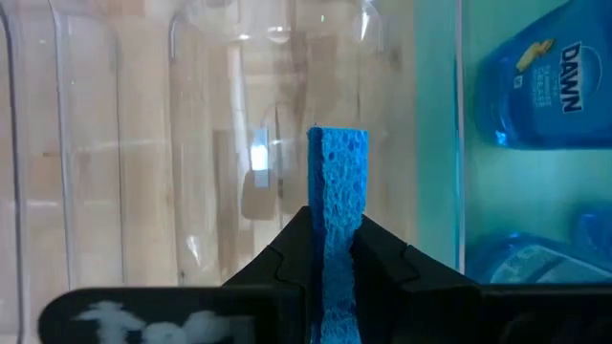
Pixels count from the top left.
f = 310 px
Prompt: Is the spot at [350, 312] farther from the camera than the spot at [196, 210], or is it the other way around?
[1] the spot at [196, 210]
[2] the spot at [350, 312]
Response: 1

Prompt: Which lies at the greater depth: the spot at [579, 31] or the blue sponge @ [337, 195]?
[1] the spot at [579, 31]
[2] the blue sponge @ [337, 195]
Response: 1

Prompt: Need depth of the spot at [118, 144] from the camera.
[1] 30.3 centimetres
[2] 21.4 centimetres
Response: 2

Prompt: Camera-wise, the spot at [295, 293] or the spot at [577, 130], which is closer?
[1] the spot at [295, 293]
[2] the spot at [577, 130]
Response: 1

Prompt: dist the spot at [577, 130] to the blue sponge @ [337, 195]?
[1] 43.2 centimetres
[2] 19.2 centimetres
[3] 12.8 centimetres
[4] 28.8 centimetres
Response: 3

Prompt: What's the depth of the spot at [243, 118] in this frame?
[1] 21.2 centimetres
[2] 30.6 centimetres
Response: 1

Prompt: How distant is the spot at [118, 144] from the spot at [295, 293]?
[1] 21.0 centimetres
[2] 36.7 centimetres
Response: 1

